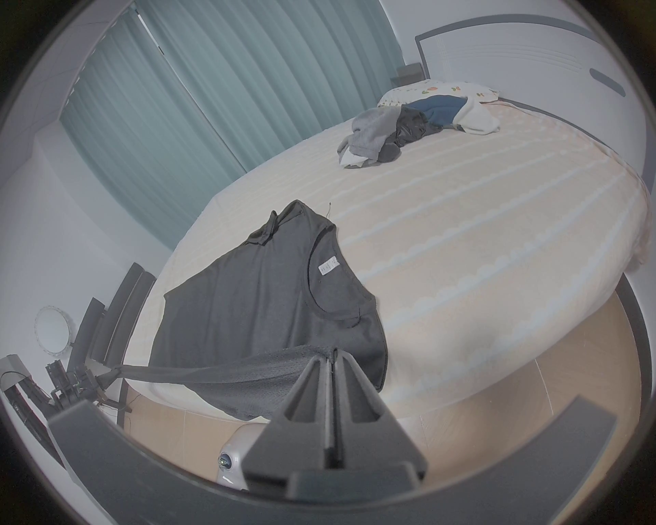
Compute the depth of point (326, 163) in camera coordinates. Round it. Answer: approximately 0.57 meters
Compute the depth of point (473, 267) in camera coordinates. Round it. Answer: approximately 0.18 meters
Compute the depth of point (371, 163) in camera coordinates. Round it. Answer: approximately 0.44 meters
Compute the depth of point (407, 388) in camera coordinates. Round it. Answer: approximately 0.14 meters
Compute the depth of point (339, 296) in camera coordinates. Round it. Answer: approximately 0.24 meters
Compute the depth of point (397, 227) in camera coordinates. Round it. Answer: approximately 0.27 meters
